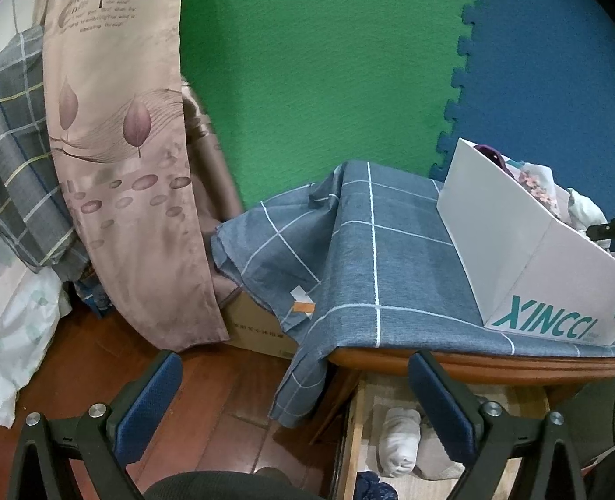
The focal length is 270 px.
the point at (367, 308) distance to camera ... 8 inches.
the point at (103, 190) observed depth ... 15 inches.
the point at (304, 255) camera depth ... 19 inches.
